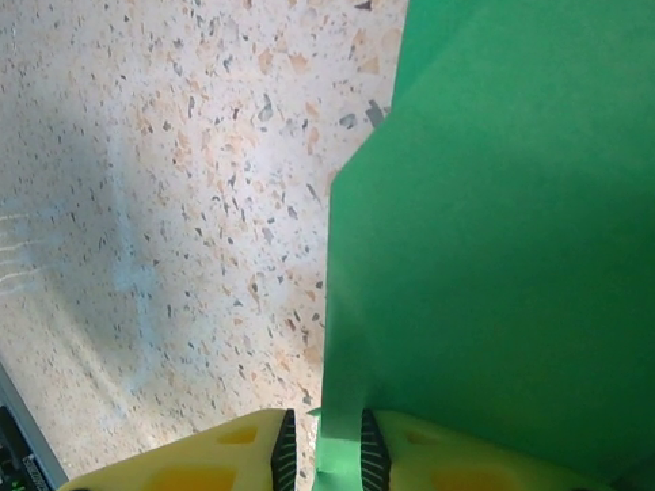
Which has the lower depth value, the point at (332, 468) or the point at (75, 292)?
point at (332, 468)

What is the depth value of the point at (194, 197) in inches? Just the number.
4.9

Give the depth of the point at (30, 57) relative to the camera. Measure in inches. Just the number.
7.5

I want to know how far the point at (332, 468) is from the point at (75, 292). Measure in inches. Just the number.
6.2

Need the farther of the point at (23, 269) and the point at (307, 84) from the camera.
point at (23, 269)

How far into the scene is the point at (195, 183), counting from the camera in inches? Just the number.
4.9

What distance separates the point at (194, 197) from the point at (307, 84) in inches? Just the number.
1.9

